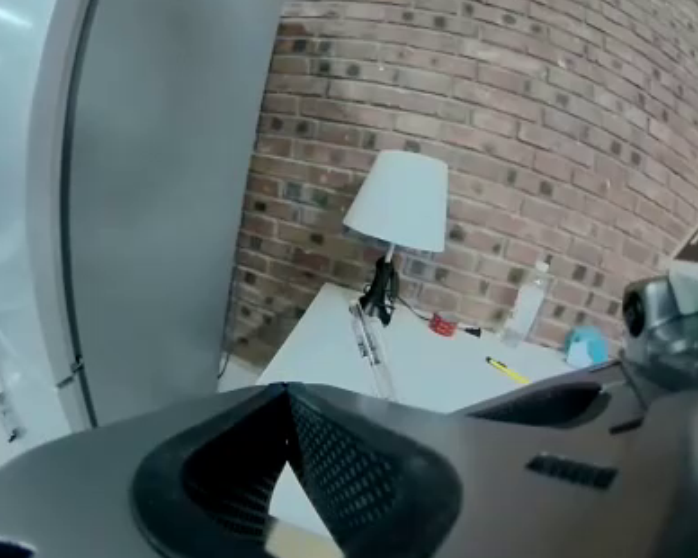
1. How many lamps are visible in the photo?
There is one lamp.
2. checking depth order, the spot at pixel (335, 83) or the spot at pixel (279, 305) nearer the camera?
The spot at pixel (335, 83).
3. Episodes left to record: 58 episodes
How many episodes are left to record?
There are 58 episodes left to record.
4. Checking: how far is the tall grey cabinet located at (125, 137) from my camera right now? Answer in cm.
25.2 cm.
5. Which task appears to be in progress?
Unclear; possibly approaching a tabletop
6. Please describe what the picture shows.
Beyond a dark gripper in the foreground, a white table holding a lamp and several small items stands against a brick wall, beside a tall grey panel.
